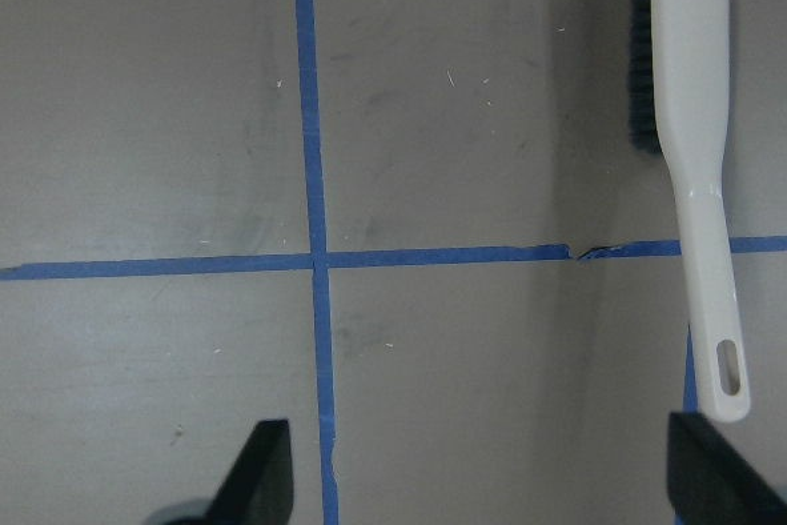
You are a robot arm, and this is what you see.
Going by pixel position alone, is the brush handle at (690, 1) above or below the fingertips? The brush handle at (690, 1) appears above the fingertips in the photo.
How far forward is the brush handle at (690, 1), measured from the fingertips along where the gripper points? About 167mm.
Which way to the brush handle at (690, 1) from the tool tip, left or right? The answer is right.
